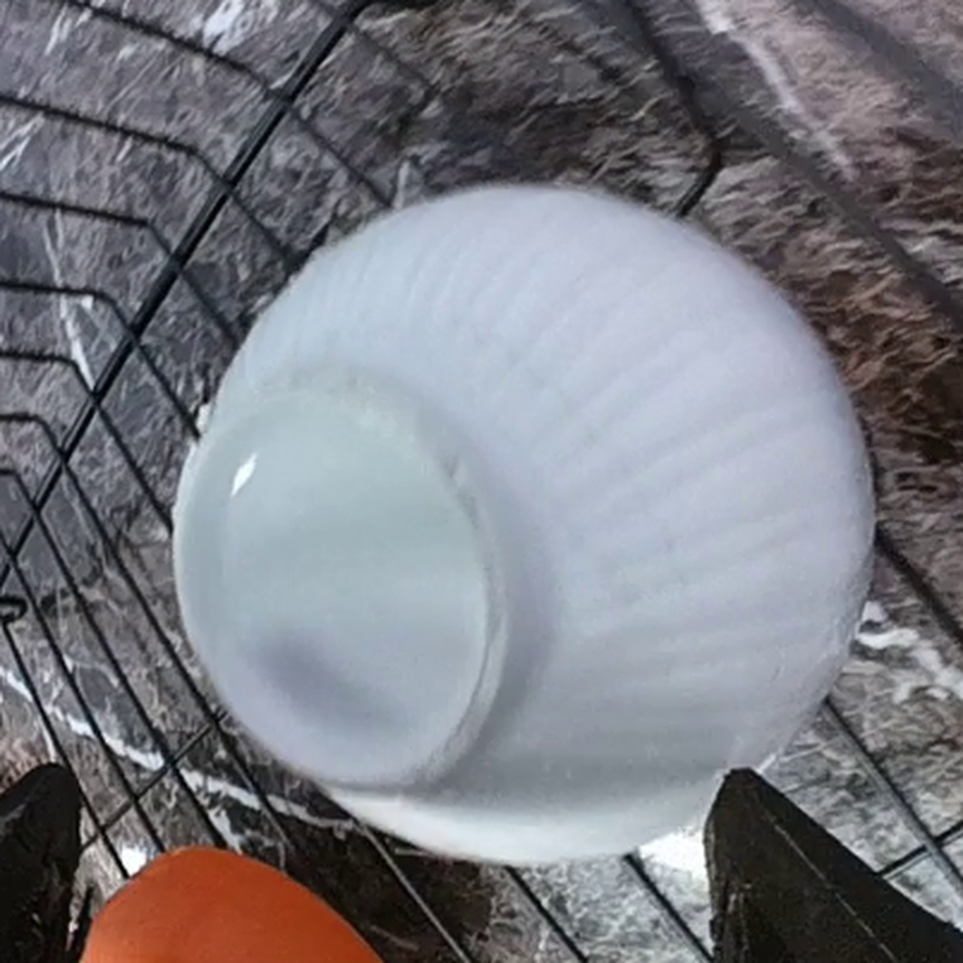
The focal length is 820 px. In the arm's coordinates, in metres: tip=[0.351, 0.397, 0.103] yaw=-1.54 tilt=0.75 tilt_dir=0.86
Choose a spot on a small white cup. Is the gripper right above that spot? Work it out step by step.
Small white cup: at (523, 513)
Going straight down, the gripper lands at: (403, 817)
Error right in the picture ≈ 0.016 m
Error up in the picture ≈ 0.040 m
Picture right, in the arm's axes = (cos(yaw), sin(yaw)) = (cos(-1.54), sin(-1.54)) = (0.031, -1.000)
Picture up, in the arm's axes = (-sin(yaw), cos(yaw)) = (1.000, 0.031)
Move = error right × picture right + error up × picture up = 0.016 × (0.031, -1.000) + 0.040 × (1.000, 0.031) = (0.040, -0.015) m
Goal = tip + move = (0.351, 0.397) + (0.040, -0.015) = (0.391, 0.382) m
Length of the move = √(0.040² + (-0.015)²) = 0.043 m
Lined up (within 0.02 m)? 0.043 ≥ 0.02, so no
